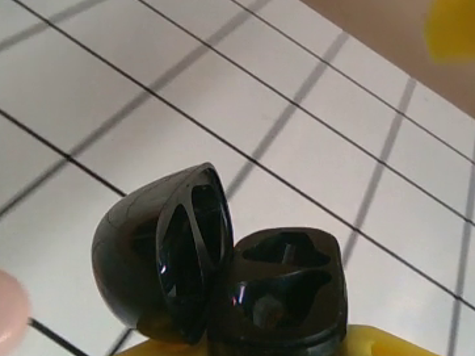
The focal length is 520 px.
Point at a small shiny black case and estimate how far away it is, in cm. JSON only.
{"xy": [277, 305], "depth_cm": 8.4}
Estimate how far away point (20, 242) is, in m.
0.292
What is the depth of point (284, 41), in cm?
55.9
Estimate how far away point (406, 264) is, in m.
0.420
